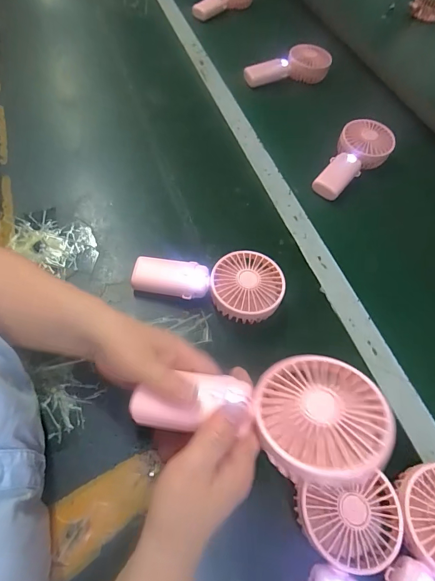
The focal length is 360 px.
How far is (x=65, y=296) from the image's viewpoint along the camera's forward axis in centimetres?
33.7

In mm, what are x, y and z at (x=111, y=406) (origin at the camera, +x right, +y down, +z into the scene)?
(-114, 121, 389)

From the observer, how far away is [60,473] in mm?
357

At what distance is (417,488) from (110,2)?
3.816 feet

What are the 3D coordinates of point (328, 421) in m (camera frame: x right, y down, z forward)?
(0.072, 0.085, 0.255)

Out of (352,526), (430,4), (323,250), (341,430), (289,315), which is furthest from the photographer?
(430,4)

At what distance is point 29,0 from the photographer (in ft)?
3.386

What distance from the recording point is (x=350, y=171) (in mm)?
609

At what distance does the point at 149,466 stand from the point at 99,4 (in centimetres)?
113.0

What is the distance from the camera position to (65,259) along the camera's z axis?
46.3cm

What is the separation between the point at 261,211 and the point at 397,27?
0.841 metres

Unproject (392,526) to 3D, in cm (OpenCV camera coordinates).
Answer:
(14.9, 20.1, 34.5)

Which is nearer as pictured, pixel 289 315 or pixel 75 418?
pixel 75 418

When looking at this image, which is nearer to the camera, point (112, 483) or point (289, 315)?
point (112, 483)

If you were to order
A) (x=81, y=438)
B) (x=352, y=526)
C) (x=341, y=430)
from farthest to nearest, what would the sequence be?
1. (x=81, y=438)
2. (x=352, y=526)
3. (x=341, y=430)

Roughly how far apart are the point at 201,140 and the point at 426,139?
0.436 m

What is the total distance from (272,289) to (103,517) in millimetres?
286

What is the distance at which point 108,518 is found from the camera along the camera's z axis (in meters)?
0.346

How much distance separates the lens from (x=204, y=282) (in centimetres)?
44.5

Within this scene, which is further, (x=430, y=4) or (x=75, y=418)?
(x=430, y=4)

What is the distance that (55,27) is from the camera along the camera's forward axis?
1049 mm

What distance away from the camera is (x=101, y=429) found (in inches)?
14.94

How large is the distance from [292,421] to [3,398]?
0.208 m
